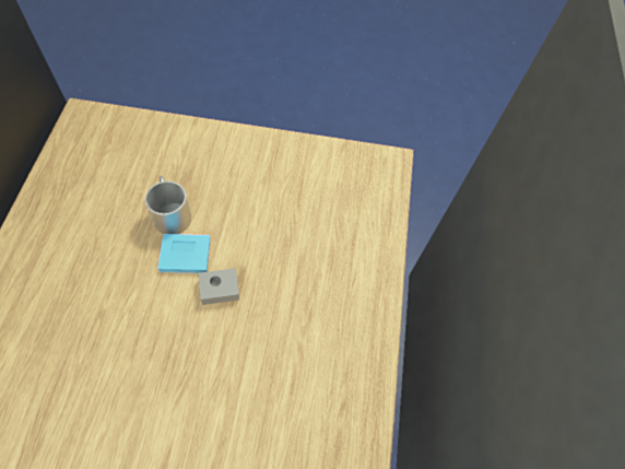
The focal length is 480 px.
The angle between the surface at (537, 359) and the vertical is 0 degrees.
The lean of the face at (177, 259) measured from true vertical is 90 degrees.
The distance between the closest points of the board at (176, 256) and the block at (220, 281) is 1.1 cm.
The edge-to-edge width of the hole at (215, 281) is 2.3 cm.
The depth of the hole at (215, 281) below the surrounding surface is 1.6 cm.
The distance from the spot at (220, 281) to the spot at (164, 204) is 22.6 cm.
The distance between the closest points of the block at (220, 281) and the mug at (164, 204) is 11.7 cm.
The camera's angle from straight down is 31 degrees.
